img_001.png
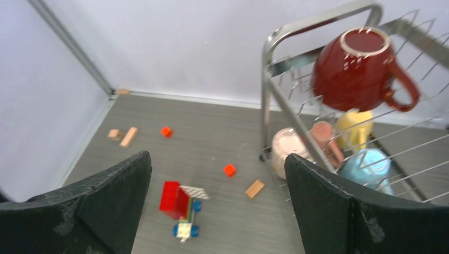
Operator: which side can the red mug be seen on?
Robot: Right
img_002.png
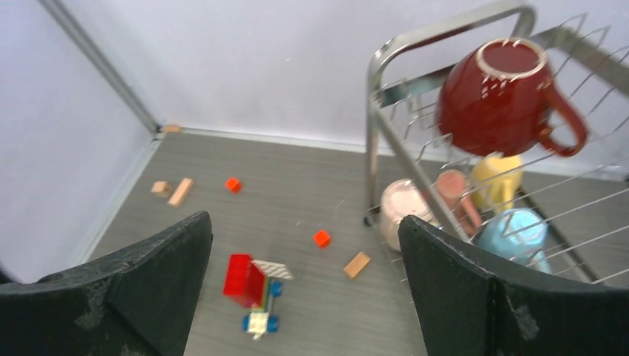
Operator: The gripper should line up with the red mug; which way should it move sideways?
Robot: Right
